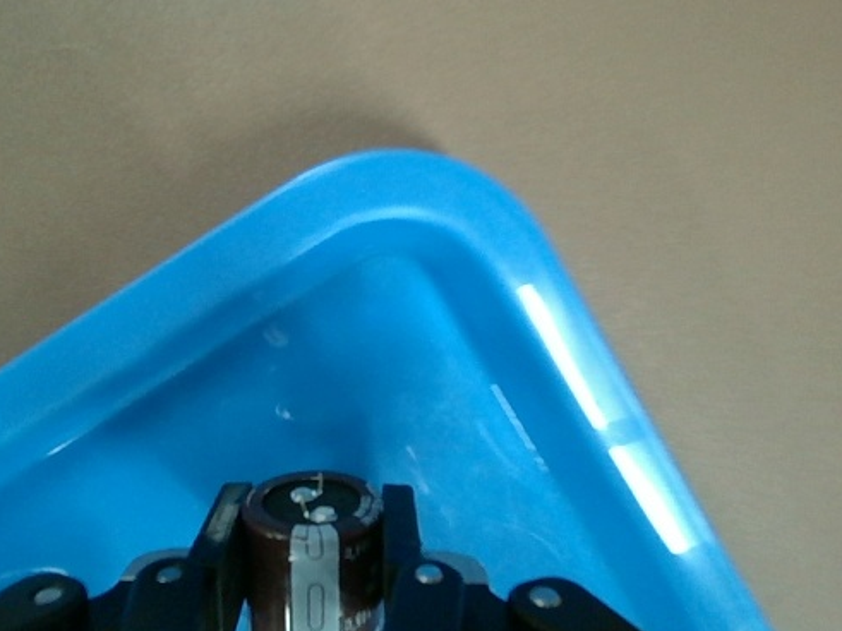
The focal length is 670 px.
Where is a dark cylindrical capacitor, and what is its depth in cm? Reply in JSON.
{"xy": [311, 523], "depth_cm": 13.3}
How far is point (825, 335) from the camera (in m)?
0.172
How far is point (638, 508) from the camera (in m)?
0.144
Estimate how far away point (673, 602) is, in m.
0.156
